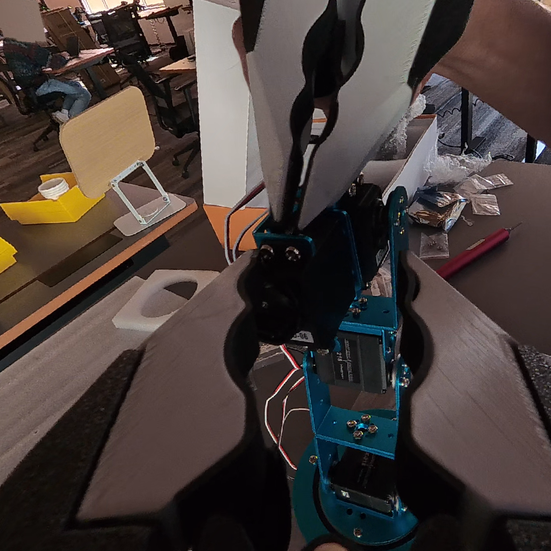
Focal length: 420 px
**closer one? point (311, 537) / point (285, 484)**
point (311, 537)

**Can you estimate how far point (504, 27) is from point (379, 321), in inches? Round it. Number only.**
7

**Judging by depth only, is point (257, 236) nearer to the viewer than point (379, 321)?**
Yes.

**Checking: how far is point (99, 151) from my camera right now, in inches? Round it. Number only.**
53

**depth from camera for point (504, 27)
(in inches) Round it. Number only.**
9

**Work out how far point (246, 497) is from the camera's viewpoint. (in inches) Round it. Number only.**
3

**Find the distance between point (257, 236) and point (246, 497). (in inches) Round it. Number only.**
4

